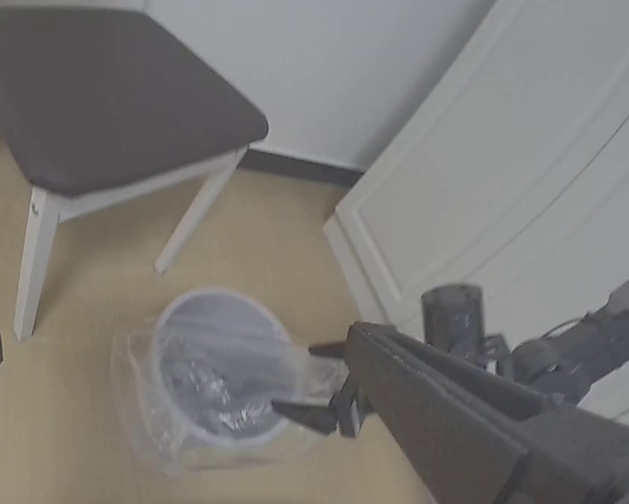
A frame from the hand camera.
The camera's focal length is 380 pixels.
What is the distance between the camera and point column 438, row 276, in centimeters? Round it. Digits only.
96
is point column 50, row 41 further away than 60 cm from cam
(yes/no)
no
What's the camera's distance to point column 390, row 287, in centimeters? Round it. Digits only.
106
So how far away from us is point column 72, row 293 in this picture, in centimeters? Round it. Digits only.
65
